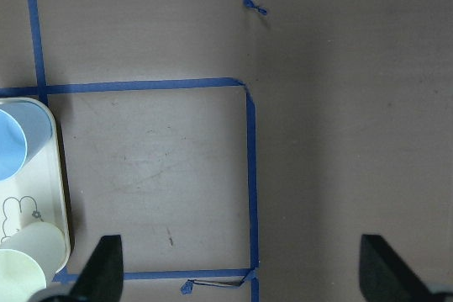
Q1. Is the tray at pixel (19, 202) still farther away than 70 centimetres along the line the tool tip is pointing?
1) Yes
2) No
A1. 2

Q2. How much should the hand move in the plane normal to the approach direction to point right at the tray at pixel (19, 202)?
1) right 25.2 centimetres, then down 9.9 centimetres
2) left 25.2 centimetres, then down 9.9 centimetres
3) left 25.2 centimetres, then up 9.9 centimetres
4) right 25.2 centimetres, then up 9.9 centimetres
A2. 2

